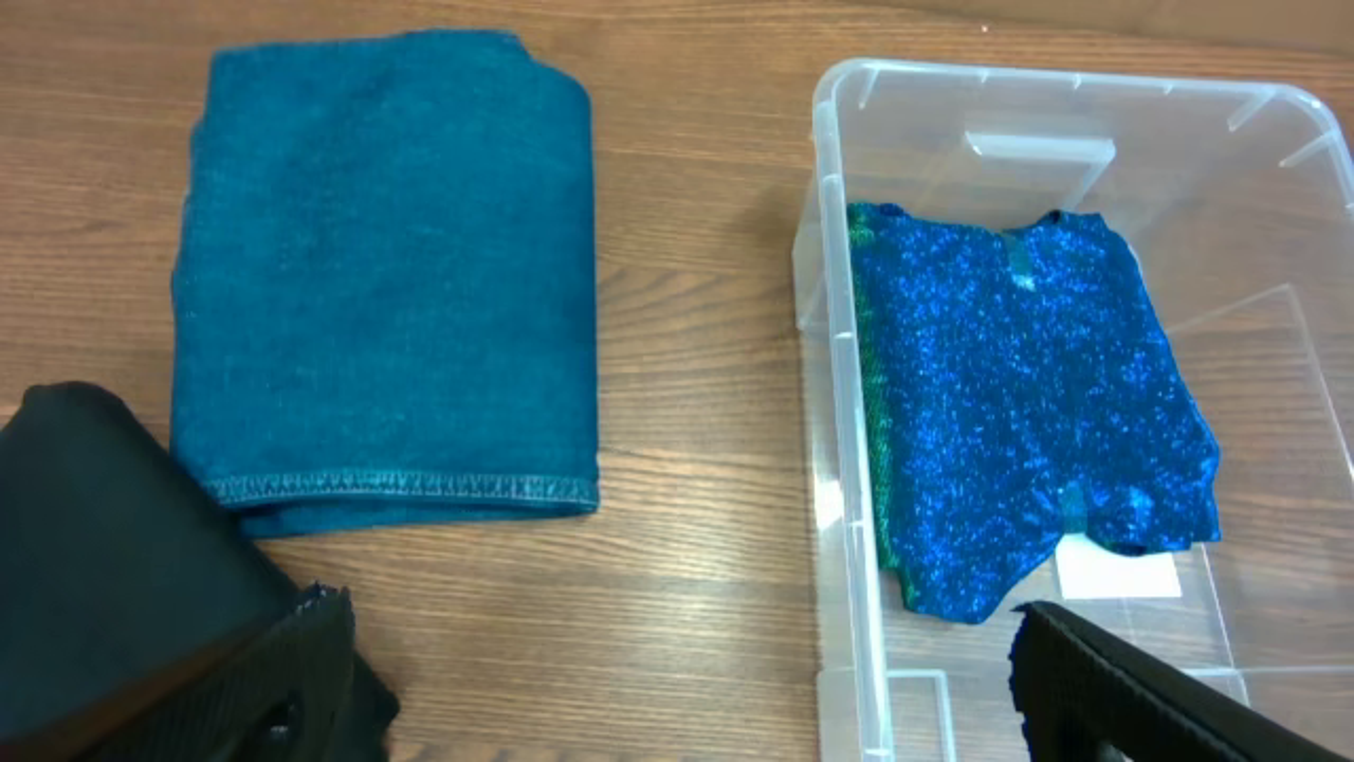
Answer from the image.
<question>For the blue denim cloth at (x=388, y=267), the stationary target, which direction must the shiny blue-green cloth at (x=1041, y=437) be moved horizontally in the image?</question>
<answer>Left.</answer>
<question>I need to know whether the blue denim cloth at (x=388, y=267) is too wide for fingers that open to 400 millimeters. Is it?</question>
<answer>Nope.</answer>
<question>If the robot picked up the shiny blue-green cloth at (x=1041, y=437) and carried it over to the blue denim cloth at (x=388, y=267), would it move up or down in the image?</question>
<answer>Up.</answer>
